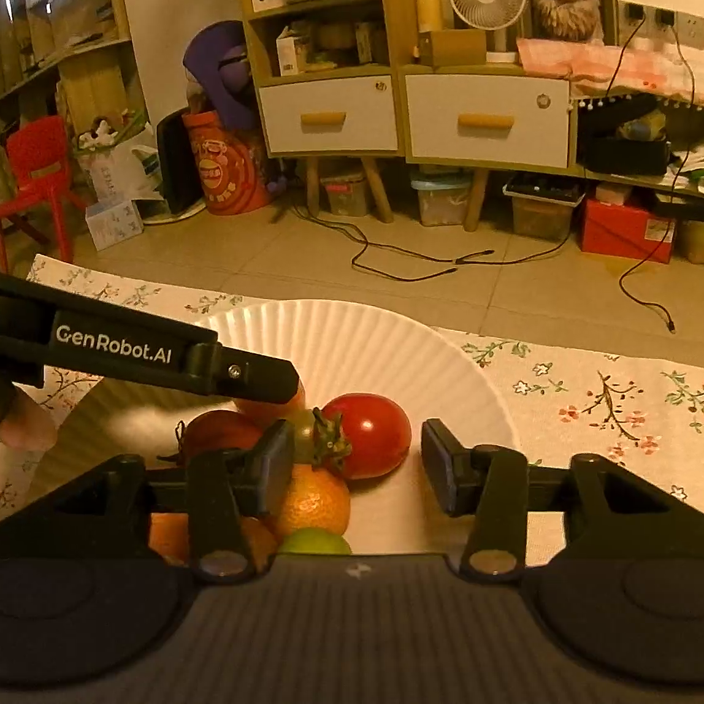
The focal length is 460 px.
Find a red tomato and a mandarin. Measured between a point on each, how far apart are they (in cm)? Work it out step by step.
Red tomato: at (370, 435), depth ≈ 16.1 cm
Mandarin: at (312, 502), depth ≈ 15.9 cm
Difference in the image plane ≈ 3.3 cm
Depth difference = 16.1 − 15.9 = 0.2 cm
Total distance = √(difference in the image plane² + depth difference²) = √(3.3² + 0.2²) = 3.3 cm
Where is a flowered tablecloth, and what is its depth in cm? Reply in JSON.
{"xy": [668, 428], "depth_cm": 18.5}
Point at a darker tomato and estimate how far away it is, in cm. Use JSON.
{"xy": [220, 432], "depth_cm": 17.8}
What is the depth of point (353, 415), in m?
0.17
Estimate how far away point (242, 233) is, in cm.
127.6
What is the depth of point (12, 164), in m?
1.29
